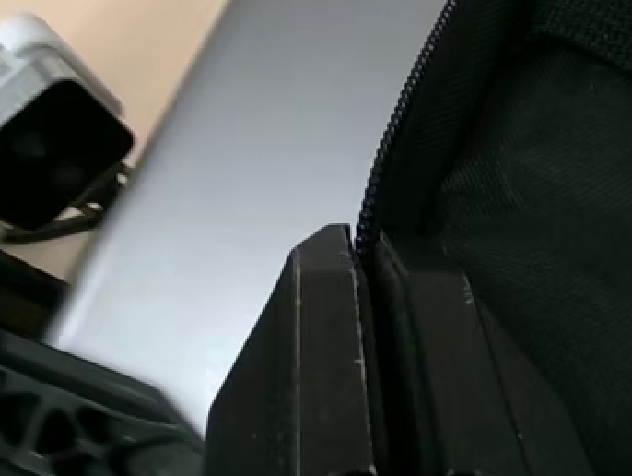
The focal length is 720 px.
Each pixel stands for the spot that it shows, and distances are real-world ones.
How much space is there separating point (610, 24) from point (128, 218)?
0.111 meters

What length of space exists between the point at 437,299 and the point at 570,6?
7.9 cm

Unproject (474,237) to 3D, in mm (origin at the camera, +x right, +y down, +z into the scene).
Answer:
(24, 0, 112)

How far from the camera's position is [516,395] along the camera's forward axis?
66 mm

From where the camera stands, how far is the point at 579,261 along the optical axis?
0.354 feet

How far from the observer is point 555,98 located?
0.122 meters

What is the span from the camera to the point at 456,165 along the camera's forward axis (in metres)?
0.118

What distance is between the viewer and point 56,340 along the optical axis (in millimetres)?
162

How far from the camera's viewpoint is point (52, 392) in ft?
0.459

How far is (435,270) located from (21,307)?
120 millimetres

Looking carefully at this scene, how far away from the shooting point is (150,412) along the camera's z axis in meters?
0.137

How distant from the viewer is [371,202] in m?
0.095

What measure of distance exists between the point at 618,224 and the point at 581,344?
21 mm

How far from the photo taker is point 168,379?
0.147 meters

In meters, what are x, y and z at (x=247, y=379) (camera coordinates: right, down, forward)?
(-0.006, 0.013, 0.069)

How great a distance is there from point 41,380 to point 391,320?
9.2 cm

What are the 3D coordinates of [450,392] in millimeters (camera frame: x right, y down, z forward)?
(12, 14, 65)
